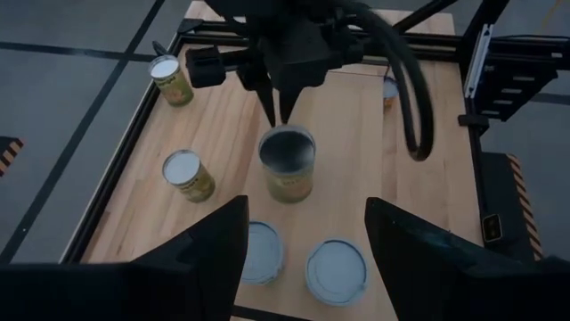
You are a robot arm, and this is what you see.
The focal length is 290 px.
the corn can at (288, 150) how wide
Answer in cm.
5.9 cm.

What's the depth of the corn can at (288, 150) in this frame, in cm?
34.1 cm.

